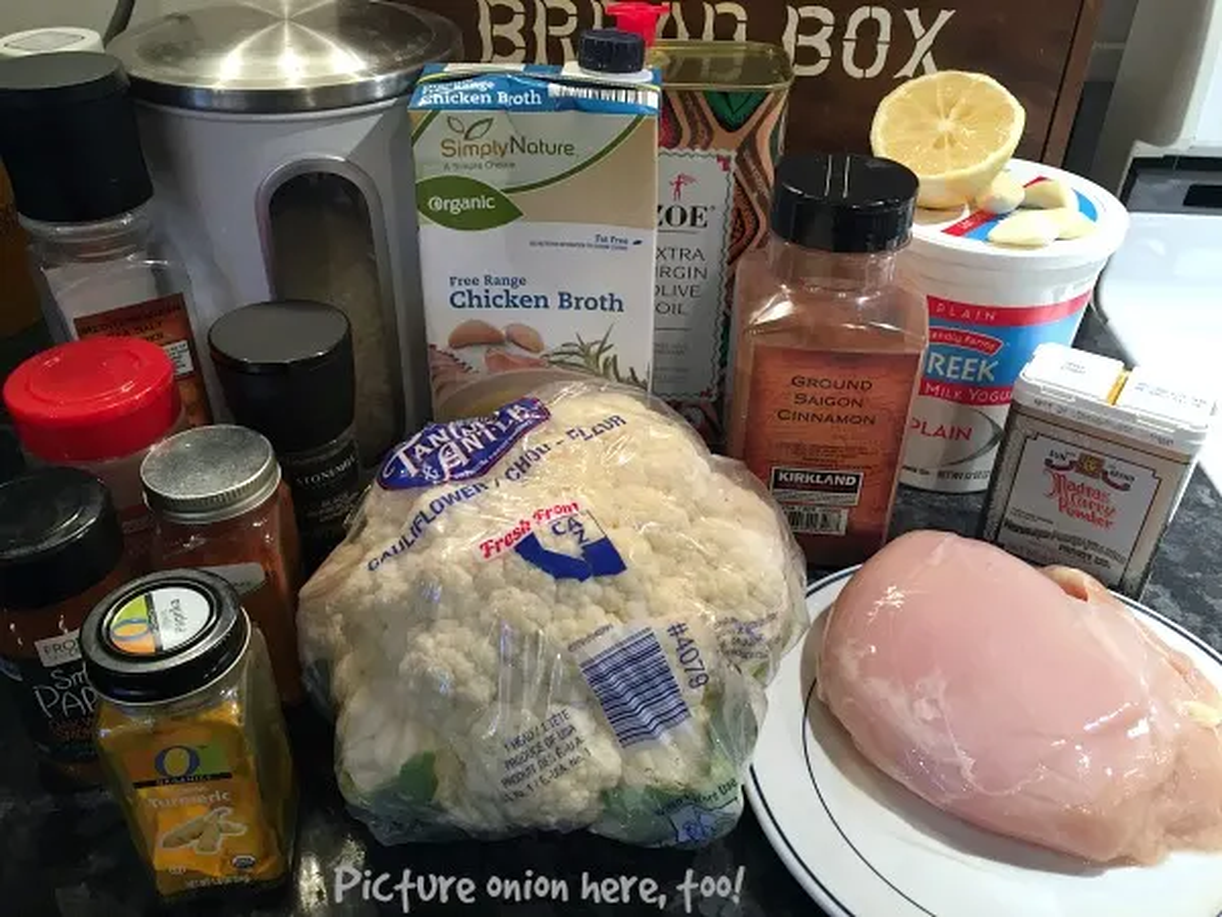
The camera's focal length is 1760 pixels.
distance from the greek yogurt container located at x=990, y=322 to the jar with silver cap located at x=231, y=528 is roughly 0.329 metres
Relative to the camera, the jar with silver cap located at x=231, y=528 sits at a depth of 0.643 metres.
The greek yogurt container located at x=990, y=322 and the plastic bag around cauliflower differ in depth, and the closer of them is the plastic bag around cauliflower.
